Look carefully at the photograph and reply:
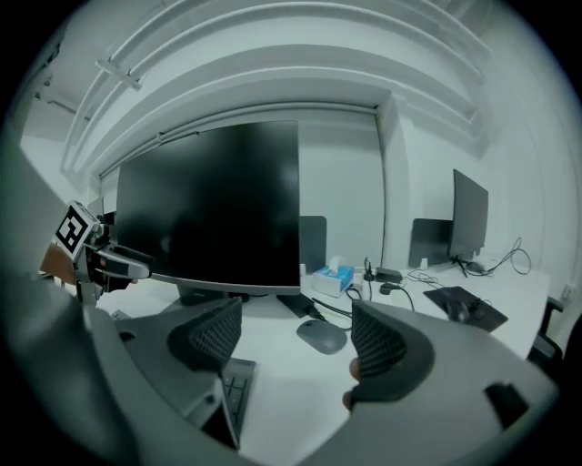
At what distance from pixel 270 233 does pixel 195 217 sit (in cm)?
15.3

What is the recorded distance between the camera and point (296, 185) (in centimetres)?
22.7

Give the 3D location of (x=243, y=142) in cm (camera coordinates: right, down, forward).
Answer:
(-9.4, -16.7, 22.2)

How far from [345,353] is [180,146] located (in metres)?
0.541

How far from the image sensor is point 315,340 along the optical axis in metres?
0.231

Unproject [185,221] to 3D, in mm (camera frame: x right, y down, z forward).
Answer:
(-213, -21, 231)

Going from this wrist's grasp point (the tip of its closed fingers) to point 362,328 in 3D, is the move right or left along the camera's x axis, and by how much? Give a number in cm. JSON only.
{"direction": "right", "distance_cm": 4.9}

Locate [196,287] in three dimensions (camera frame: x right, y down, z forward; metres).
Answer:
(-0.197, 0.112, 0.236)

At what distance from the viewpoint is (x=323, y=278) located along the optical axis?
1.388 ft

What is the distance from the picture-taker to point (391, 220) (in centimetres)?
72.2

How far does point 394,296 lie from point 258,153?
1.744 ft

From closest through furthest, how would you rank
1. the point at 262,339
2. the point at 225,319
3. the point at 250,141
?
1. the point at 225,319
2. the point at 250,141
3. the point at 262,339

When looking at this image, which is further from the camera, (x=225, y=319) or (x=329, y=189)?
(x=329, y=189)

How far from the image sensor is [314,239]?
0.560 meters

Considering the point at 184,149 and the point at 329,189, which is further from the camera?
the point at 329,189

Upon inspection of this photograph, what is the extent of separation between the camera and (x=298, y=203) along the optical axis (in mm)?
229

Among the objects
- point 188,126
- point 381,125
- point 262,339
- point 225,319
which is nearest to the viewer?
point 225,319

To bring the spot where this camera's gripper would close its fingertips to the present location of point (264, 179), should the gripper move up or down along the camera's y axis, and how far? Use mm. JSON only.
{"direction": "up", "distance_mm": 143}

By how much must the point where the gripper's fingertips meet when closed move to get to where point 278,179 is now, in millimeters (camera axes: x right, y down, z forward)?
(-19, -143, 120)

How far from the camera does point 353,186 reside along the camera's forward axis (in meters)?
0.788

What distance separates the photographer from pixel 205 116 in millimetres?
756

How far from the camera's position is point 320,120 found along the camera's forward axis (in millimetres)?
754

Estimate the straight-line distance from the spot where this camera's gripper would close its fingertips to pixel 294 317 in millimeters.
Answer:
275

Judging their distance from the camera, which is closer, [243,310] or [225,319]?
[225,319]

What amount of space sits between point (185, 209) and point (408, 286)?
71.8cm

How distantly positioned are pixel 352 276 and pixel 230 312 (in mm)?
487

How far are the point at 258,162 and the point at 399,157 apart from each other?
0.802 meters
